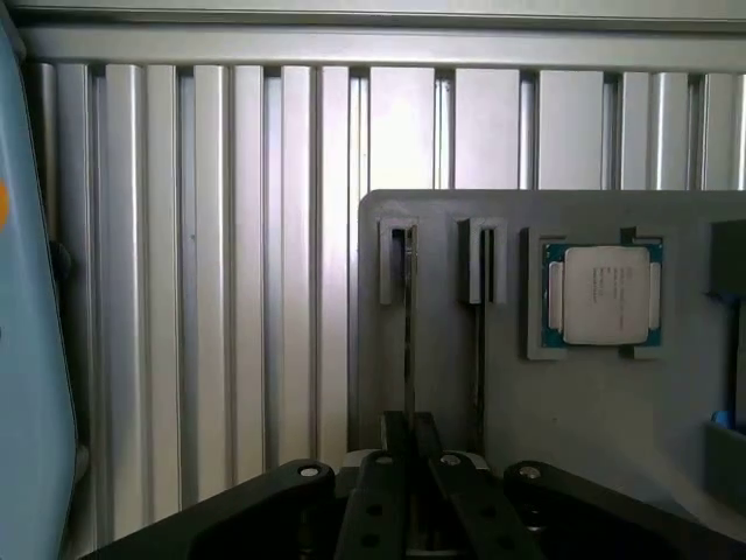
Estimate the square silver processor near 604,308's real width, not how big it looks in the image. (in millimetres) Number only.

43

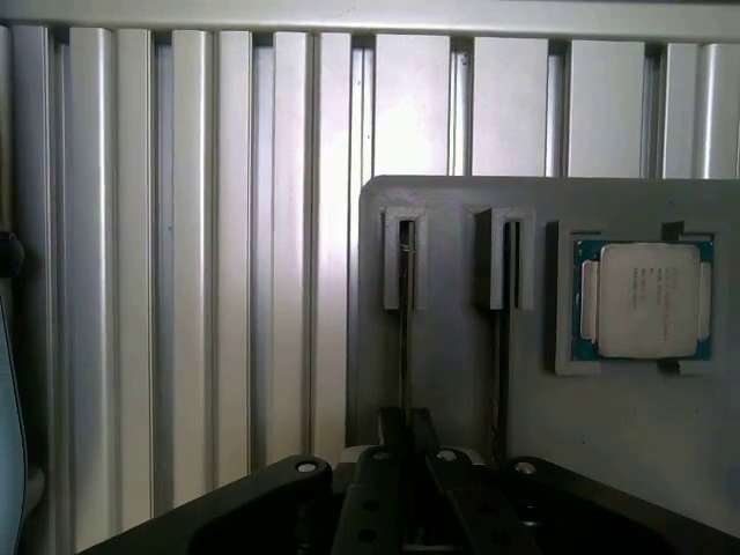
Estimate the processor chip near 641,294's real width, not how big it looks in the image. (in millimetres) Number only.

51

